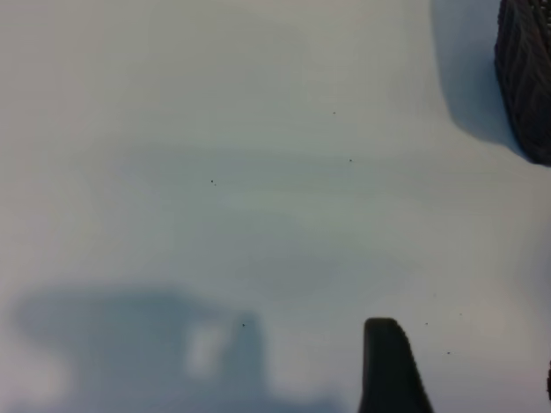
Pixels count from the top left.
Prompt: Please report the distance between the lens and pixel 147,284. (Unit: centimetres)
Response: 26 cm.

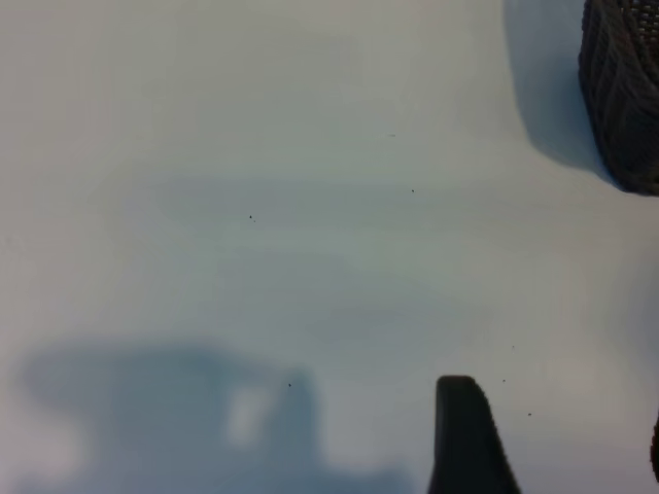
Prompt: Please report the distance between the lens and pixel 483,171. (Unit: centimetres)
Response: 33 cm.

